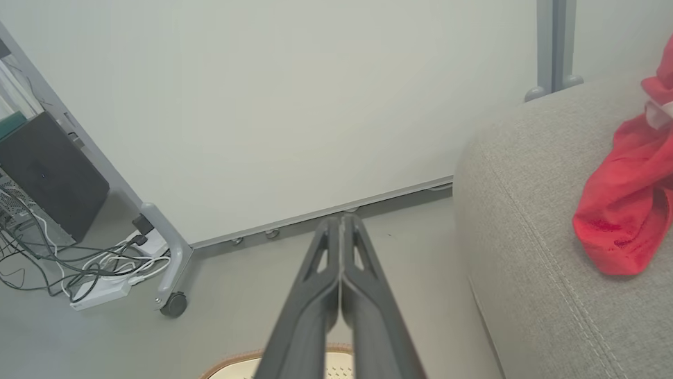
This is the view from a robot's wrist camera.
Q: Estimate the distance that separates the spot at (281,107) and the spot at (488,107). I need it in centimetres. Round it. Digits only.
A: 44
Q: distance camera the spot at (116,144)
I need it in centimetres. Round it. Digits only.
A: 77
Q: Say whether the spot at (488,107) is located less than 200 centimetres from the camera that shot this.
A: yes
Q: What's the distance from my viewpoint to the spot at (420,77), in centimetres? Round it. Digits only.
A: 69
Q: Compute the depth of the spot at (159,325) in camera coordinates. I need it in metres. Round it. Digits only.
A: 0.86
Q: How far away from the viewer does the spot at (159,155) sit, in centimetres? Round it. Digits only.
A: 79
